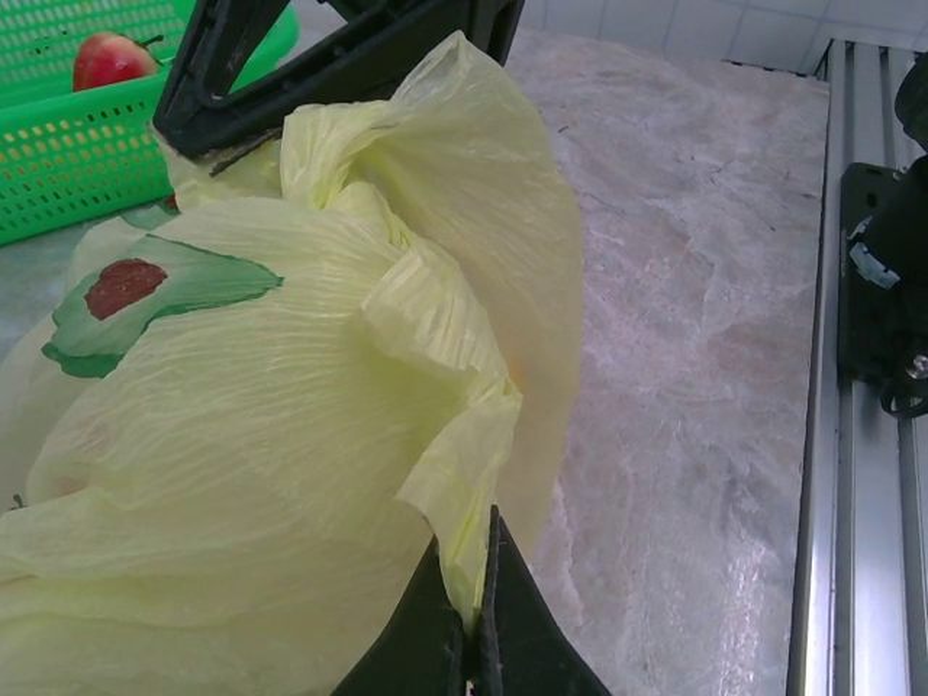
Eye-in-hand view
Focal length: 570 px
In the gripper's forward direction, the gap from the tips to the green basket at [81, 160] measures 29.6 centimetres.
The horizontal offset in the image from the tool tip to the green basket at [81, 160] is 24.1 centimetres to the left.
